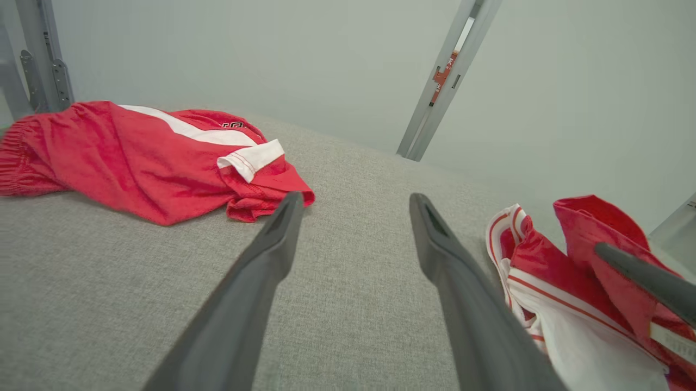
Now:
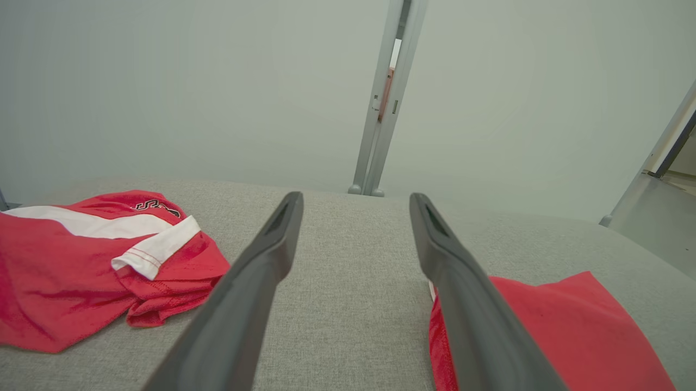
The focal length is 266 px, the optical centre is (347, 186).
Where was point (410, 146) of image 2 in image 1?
[462, 125]
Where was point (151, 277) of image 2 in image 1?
[248, 180]
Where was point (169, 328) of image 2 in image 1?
[258, 225]
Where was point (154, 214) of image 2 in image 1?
[243, 132]
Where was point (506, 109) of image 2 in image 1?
[571, 104]
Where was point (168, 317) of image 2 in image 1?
[259, 216]
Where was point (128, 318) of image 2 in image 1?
[228, 209]
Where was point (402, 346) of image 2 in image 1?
hidden
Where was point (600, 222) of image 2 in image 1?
hidden
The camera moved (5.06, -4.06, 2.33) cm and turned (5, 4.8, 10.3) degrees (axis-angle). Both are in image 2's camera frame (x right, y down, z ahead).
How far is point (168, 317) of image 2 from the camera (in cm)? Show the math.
Match in image 1: (259, 216)
Lens distortion: small
With the camera's turn undone = (259, 216) rotated by (-5, -4.8, -10.3) degrees = (241, 259)
Shift in x = 241 − 168 = 73 px
Pixels from centre = 241 − 347 = -106 px
Depth = (focal length × move right − pixels from centre × move ahead) / shift = (266 × 5.06 − (-106) × 2.33) / 73 = (1345.96 − (-246.98)) / 73 = 1592.94 / 73 = 21.8 cm
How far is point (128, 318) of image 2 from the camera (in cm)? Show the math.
Match in image 1: (228, 209)
Lens distortion: too large to triangulate
Depth ≈ 19.3 cm
